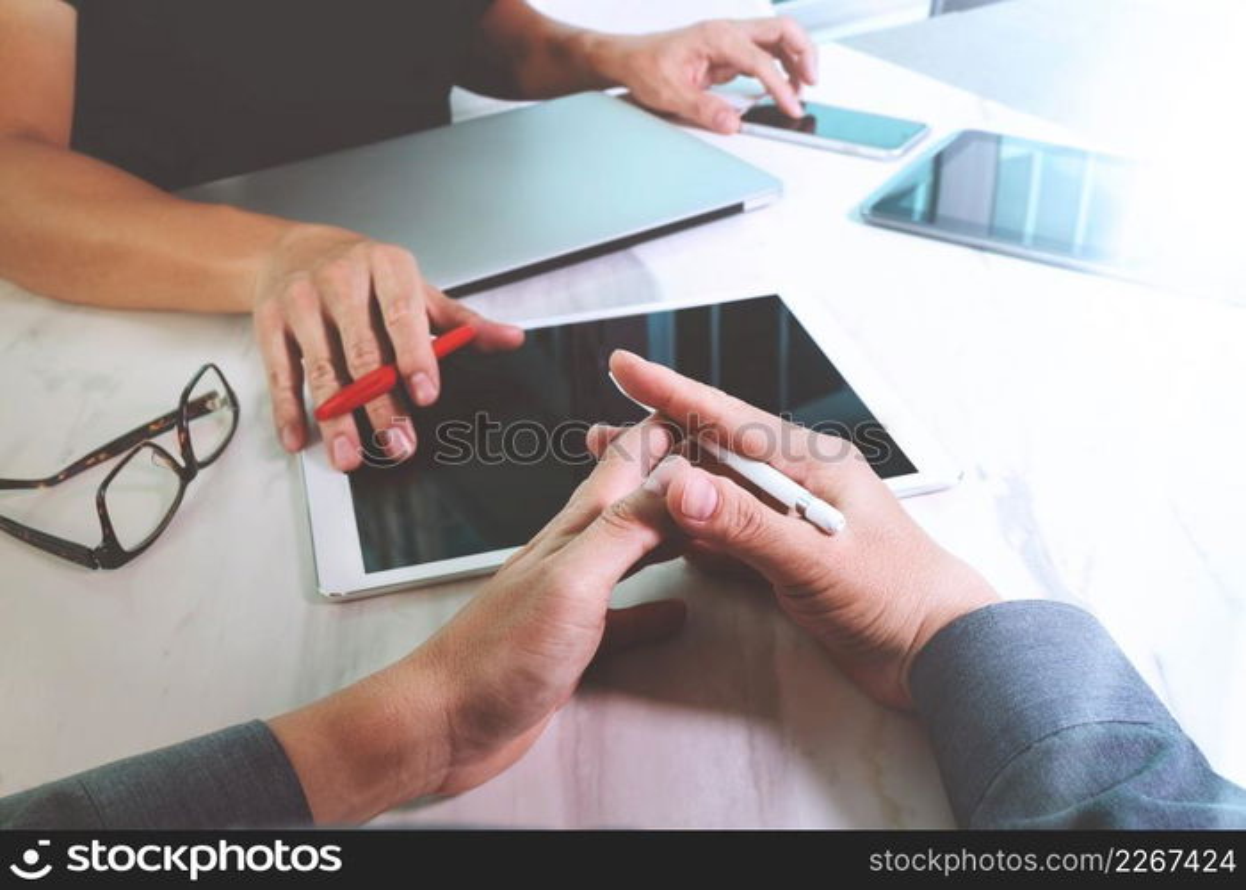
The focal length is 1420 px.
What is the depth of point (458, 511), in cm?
66.2
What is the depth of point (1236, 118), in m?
0.993
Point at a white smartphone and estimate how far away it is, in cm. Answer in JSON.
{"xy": [835, 129], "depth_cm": 97.1}
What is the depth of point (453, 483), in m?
0.678
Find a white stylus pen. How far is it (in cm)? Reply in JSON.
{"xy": [768, 481], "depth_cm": 60.9}
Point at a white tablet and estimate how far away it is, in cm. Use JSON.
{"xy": [549, 413], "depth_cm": 71.5}
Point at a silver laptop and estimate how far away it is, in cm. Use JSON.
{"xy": [513, 189], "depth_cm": 87.3}
